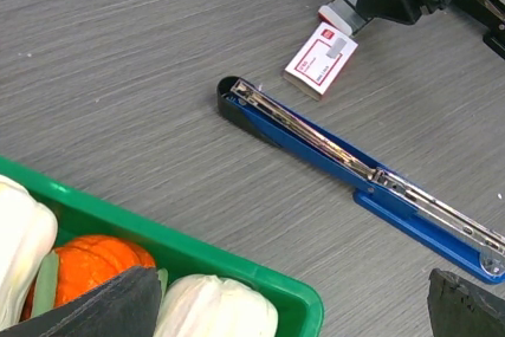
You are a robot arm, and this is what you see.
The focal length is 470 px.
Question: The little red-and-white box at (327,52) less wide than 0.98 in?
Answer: no

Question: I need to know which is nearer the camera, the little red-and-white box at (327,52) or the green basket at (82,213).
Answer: the green basket

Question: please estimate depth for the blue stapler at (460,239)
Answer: approximately 38.4 cm

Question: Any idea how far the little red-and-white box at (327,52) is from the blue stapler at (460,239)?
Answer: approximately 19.9 cm

